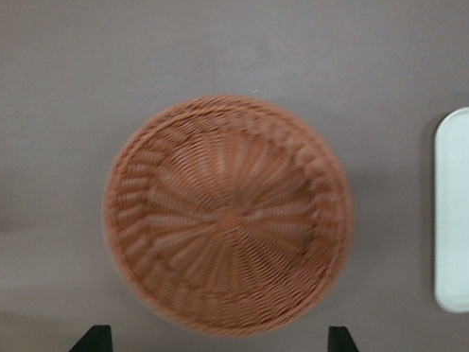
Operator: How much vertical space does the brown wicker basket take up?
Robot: It's 64 millimetres tall.
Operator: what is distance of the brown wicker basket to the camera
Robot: The depth is 471 millimetres.
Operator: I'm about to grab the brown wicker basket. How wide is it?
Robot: About 287 millimetres, judging by the image.
